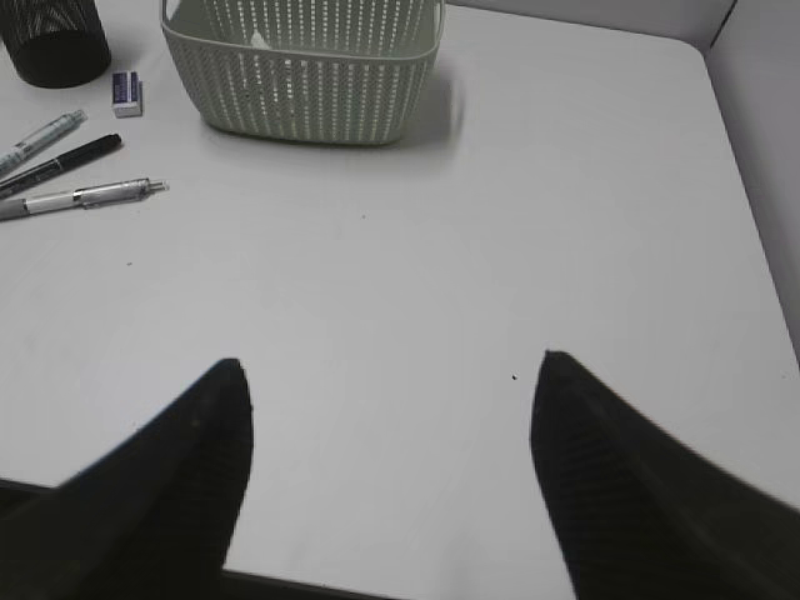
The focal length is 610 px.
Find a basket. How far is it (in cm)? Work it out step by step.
Pixel: (306, 69)
Edge pixels: (178, 73), (431, 73)
Size in the image = 431 − 178 = 253 px
True size ≈ 18.3 cm
Depth = focal length × true size / size in the image = 610 × 18.3 / 253 = 44.1 cm
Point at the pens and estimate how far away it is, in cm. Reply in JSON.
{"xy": [78, 198], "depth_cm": 43.4}
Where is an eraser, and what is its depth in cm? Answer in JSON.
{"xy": [126, 91], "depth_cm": 50.0}
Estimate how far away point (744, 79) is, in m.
0.58
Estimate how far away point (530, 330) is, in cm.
40.4
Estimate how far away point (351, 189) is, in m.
0.47
